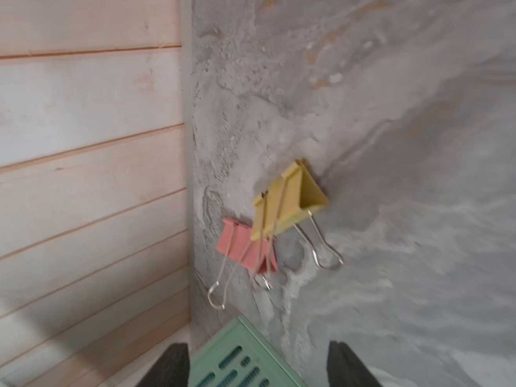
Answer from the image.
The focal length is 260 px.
- end-effector offset to the yellow clip located at (290, 199): 1.4 cm right; 3.2 cm up; 5.7 cm forward
